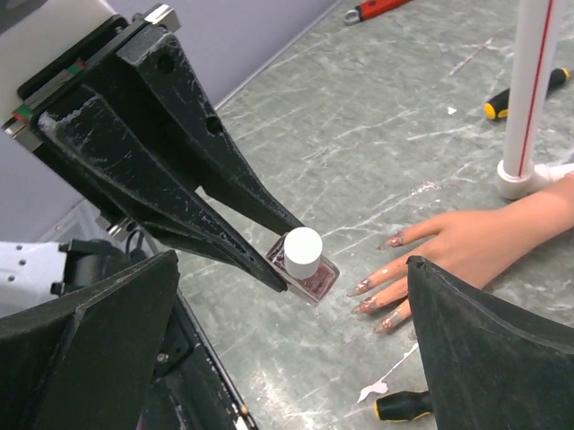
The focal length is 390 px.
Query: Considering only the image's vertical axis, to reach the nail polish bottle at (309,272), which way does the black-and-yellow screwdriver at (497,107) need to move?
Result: down
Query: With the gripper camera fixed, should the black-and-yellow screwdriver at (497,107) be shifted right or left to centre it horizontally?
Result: left
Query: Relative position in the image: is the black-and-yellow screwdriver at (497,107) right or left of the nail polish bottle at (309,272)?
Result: right
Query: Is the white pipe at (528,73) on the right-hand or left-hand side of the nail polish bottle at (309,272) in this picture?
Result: right
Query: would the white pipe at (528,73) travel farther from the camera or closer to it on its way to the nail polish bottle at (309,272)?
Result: closer
